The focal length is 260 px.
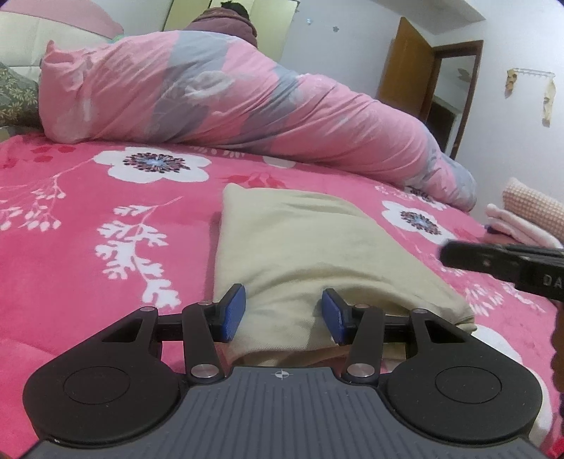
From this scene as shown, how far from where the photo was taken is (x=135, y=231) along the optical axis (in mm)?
232

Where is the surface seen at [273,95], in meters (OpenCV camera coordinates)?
(-0.024, -0.333, 0.579)

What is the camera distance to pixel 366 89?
2217 millimetres

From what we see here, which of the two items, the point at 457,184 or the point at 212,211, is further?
the point at 457,184

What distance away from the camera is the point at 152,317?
8.6 centimetres

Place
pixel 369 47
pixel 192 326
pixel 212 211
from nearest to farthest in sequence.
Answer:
pixel 192 326, pixel 212 211, pixel 369 47

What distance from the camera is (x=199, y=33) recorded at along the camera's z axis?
47.9 cm

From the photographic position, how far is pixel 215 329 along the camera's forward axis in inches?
3.78

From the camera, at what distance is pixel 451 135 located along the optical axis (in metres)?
2.176

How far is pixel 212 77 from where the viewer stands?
496 mm

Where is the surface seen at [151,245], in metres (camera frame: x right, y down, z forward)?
(-0.120, 0.011, 0.221)

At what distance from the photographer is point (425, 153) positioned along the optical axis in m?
0.823

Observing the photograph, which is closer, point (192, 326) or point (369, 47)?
point (192, 326)

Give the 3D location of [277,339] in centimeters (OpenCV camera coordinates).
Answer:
(-0.3, 5.6, 13.2)

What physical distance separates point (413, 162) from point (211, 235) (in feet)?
2.560

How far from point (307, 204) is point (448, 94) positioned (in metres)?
3.083

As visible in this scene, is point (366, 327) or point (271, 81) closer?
point (366, 327)

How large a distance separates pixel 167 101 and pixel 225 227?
0.438m

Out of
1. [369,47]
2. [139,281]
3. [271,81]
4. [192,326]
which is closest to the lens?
[192,326]

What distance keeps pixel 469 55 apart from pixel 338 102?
2.330m

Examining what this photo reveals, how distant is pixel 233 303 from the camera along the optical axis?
12.0 centimetres

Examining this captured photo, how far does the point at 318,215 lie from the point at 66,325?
0.797 feet

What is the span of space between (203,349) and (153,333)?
2.1cm
